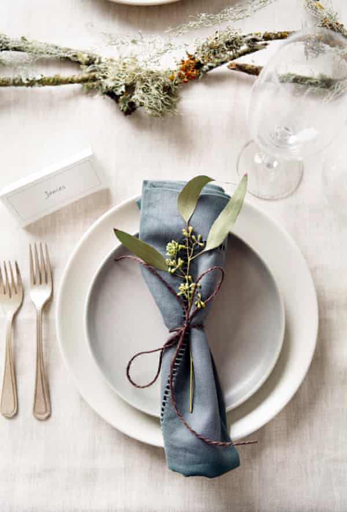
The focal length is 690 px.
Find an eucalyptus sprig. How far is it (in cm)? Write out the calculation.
Pixel: (188, 245)
Endpoints: (190, 410), (207, 176)
Span in pixels = sqrt((207 - 190)^2 + (410 - 176)^2) = 235 px
Physical span ≈ 23.4 cm
Depth = focal length * physical span / span in pixels = 690 * 23.4 / 235 = 68.7 cm
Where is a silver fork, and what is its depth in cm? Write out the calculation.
Pixel: (39, 303)
Endpoints: (41, 244), (41, 417)
Span in pixels = 417 - 244 = 173 px
Physical span ≈ 19.5 cm
Depth = focal length * physical span / span in pixels = 690 * 19.5 / 173 = 77.8 cm
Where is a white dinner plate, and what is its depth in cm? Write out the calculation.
Pixel: (285, 281)
Endpoints: (58, 325), (317, 321)
Span in pixels = sqrt((317 - 58)^2 + (325 - 321)^2) = 259 px
Physical span ≈ 27.9 cm
Depth = focal length * physical span / span in pixels = 690 * 27.9 / 259 = 74.3 cm
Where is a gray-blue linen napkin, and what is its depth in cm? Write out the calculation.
Pixel: (171, 311)
Endpoints: (173, 181), (201, 475)
Span in pixels = sqrt((201 - 173)^2 + (475 - 181)^2) = 295 px
Physical span ≈ 29.5 cm
Depth = focal length * physical span / span in pixels = 690 * 29.5 / 295 = 69.0 cm
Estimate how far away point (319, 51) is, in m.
0.66
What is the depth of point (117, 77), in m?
0.78
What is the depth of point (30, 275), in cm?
77.4
